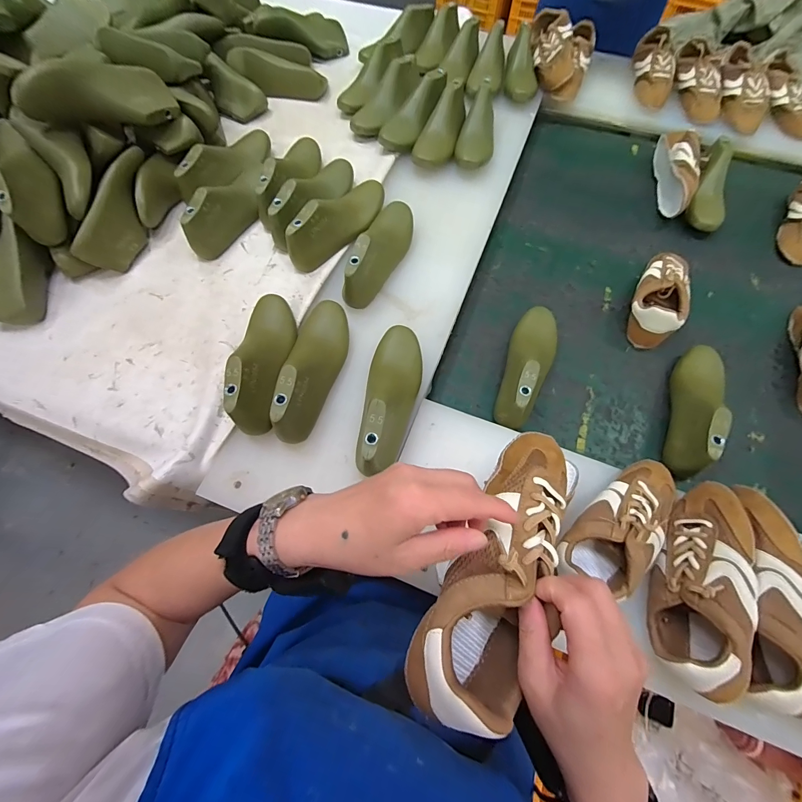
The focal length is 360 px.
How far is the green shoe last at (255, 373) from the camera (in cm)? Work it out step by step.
Endpoints: (278, 295), (240, 430)
Real size ≈ 20.4 cm
Size in pixels = √((278 - 240)² + (430 - 295)²) = 140 px
Distance from the camera = focal length × real size / size in pixels = 360 × 20.4 / 140 = 52.5 cm
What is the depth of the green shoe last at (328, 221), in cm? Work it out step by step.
Endpoints: (288, 254), (380, 183)
Real size ≈ 20.9 cm
Size in pixels = √((380 - 288)² + (254 - 183)²) = 116 px
Distance from the camera = focal length × real size / size in pixels = 360 × 20.9 / 116 = 64.9 cm
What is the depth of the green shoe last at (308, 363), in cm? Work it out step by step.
Endpoints: (339, 304), (280, 440)
Real size ≈ 21.3 cm
Size in pixels = √((339 - 280)² + (440 - 304)²) = 148 px
Distance from the camera = focal length × real size / size in pixels = 360 × 21.3 / 148 = 51.8 cm
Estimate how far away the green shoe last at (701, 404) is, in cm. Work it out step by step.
Endpoints: (704, 345), (691, 478)
Real size ≈ 20.1 cm
Size in pixels = √((704 - 691)² + (478 - 345)²) = 134 px
Distance from the camera = focal length × real size / size in pixels = 360 × 20.1 / 134 = 54.0 cm
